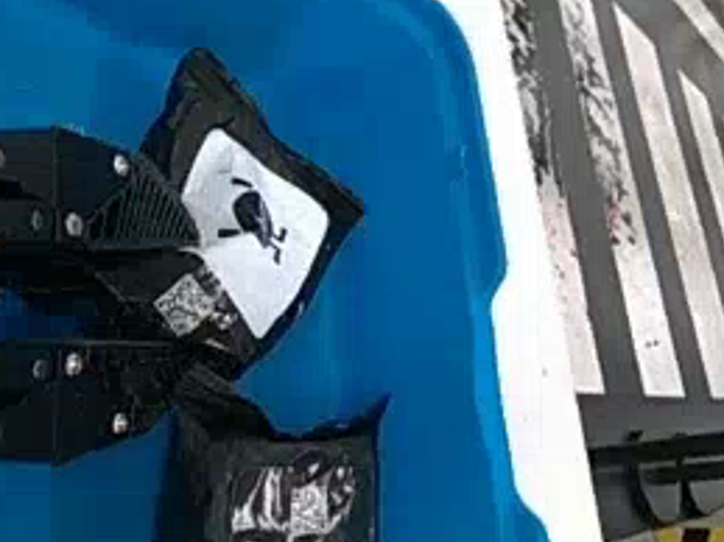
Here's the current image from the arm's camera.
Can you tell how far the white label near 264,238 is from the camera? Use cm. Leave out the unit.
20.8
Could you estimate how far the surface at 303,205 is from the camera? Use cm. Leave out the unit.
22.6
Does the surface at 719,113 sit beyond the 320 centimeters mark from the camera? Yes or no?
yes
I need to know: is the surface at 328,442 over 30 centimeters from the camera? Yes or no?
no
